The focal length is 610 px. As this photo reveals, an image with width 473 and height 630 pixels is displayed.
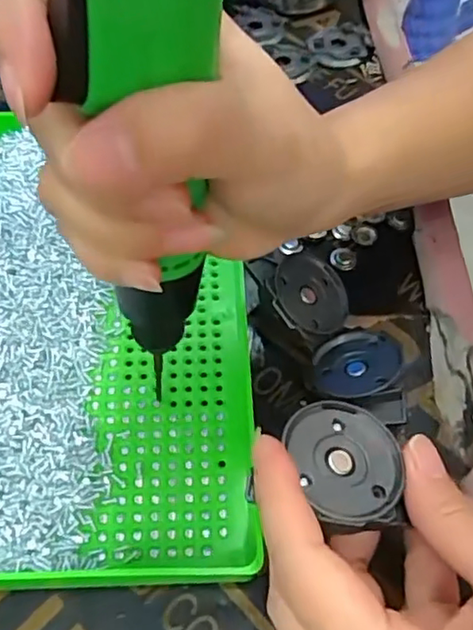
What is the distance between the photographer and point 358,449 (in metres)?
0.22

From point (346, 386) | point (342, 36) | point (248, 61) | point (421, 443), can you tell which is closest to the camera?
point (248, 61)

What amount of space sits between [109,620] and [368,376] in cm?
14.7

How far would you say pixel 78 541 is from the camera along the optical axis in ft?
0.81

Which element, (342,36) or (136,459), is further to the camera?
(342,36)

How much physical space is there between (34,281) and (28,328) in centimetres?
2.5

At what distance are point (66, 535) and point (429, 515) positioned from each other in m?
0.14

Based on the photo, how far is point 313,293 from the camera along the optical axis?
0.994 ft

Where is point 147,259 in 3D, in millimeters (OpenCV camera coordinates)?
(-26, -16, 175)

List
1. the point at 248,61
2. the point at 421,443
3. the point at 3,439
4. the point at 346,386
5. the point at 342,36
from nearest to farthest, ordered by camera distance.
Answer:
the point at 248,61, the point at 421,443, the point at 3,439, the point at 346,386, the point at 342,36

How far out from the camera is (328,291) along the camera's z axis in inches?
12.05

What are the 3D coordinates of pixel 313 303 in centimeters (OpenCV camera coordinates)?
(3.8, -0.6, 30.1)

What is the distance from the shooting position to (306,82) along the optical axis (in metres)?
0.41

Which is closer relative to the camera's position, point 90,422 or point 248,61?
point 248,61

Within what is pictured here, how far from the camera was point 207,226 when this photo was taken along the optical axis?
17.1 centimetres

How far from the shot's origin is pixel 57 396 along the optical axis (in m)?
0.27

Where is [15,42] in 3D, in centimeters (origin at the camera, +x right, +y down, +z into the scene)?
(-5.0, -6.1, 13.2)

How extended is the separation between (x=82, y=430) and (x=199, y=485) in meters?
0.06

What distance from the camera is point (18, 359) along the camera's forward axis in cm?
26.5

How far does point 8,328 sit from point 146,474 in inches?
3.52

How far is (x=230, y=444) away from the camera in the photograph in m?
0.27

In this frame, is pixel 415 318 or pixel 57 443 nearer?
pixel 57 443

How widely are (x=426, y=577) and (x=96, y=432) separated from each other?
5.65 inches
